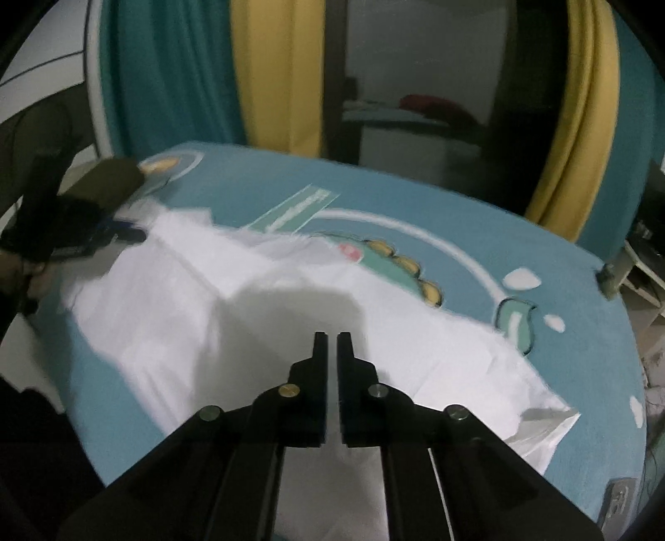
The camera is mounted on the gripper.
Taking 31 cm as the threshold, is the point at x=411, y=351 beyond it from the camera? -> no
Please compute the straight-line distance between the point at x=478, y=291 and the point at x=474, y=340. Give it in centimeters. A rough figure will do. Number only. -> 6
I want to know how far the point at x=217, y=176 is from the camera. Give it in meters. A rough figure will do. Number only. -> 0.39
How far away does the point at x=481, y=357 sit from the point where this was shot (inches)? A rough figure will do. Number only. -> 6
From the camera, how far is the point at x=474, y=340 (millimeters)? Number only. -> 166
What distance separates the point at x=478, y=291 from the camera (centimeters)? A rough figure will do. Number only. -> 21
